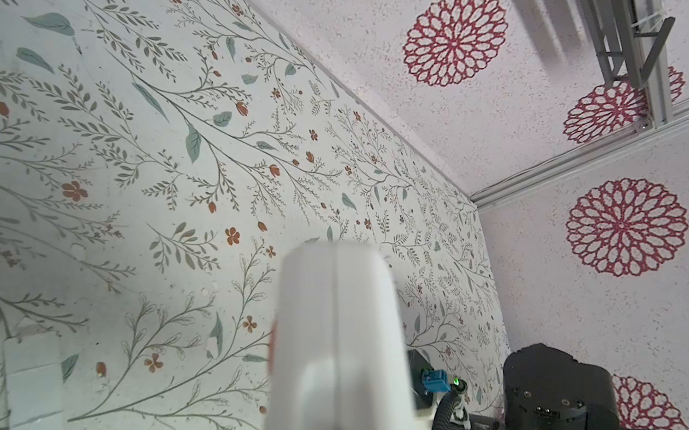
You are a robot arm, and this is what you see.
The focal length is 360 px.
Input: Camera-to-surface at (497, 348) range?
Output: Approximately 75.0 cm
Input: Depth reading at the surface at (665, 349)?
Output: Approximately 67.8 cm
Input: The surface at (415, 320) closer than 30 cm to the lens?
Output: No
Input: Estimate the real-world distance between the surface at (415, 320) and the surface at (665, 349).
Output: Approximately 52.5 cm
Input: How far is the surface at (497, 348) to the surface at (204, 218)?
Output: Approximately 66.7 cm
Input: Tell me the distance from the viewpoint to the surface at (669, 277).
Output: Approximately 70.6 cm
